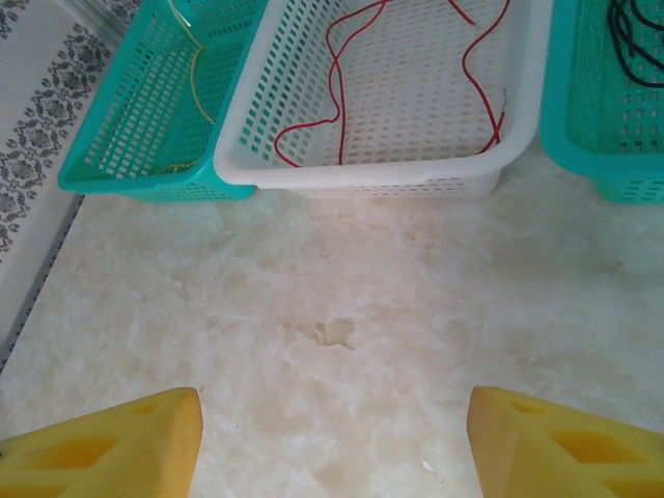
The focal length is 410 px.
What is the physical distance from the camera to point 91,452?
0.071 m

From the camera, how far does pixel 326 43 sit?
0.470 metres

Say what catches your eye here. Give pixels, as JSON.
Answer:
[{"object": "yellow wire", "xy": [194, 62]}]

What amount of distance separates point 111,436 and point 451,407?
0.902ft

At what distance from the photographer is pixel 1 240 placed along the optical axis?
0.634m

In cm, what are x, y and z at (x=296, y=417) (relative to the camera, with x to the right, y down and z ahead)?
(-3.1, 14.2, 35.2)

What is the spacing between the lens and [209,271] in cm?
46.7

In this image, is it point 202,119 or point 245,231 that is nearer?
point 245,231

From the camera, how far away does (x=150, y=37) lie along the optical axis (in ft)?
1.896

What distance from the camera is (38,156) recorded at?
67.0cm

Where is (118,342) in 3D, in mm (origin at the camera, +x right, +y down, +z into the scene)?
(-259, 109, 492)

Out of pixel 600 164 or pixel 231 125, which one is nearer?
pixel 600 164

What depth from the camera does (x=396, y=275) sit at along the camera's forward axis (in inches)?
14.14

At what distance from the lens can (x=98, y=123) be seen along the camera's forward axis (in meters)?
0.523

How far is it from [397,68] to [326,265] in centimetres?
23.0

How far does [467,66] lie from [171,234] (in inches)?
15.54

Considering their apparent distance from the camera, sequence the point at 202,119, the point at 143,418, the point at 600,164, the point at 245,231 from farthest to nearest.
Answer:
the point at 202,119
the point at 245,231
the point at 600,164
the point at 143,418

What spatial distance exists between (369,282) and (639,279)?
19.9 centimetres
